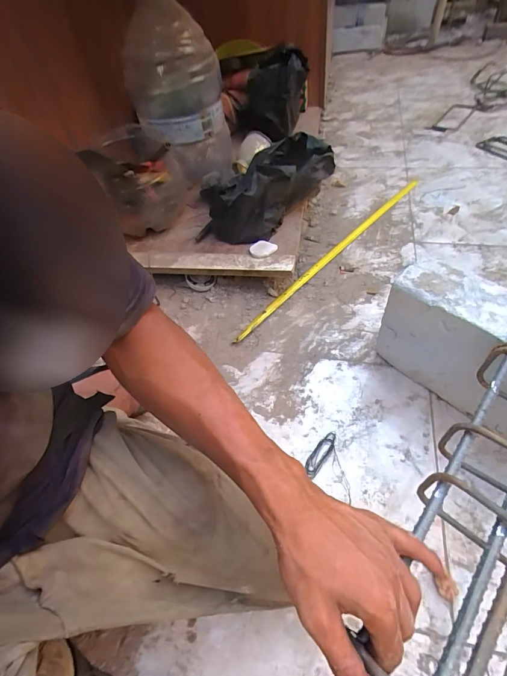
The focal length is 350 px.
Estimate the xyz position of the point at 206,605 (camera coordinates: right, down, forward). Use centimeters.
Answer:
(-4.8, 27.4, 35.5)

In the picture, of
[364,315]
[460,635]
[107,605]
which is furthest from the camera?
[364,315]

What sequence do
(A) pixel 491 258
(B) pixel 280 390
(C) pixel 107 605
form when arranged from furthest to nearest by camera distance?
1. (A) pixel 491 258
2. (B) pixel 280 390
3. (C) pixel 107 605

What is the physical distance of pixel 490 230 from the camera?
35.75 inches

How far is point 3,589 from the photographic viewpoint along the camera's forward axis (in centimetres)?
29.2

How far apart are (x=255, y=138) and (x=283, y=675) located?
1.05m

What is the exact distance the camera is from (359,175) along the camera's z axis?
1.13 meters

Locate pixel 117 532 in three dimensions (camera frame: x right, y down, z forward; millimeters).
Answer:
(-138, 196, 350)

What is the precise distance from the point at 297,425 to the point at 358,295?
0.35 metres

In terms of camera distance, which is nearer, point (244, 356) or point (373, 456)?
point (373, 456)

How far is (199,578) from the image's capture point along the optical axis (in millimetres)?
358

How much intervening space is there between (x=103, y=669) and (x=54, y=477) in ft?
0.95

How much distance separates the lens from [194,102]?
0.80 m

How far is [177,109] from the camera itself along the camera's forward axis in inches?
34.23

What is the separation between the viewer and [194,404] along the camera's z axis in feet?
0.99

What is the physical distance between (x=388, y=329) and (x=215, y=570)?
454 millimetres

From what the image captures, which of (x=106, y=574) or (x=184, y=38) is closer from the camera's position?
(x=106, y=574)

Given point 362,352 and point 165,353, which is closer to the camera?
point 165,353

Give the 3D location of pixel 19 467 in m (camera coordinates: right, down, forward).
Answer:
(-0.189, 0.105, 0.279)

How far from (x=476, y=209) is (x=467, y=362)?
26.44 inches

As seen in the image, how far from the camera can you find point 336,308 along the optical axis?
2.544 ft

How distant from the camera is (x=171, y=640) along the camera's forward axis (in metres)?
0.45

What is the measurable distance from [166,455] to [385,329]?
0.43m
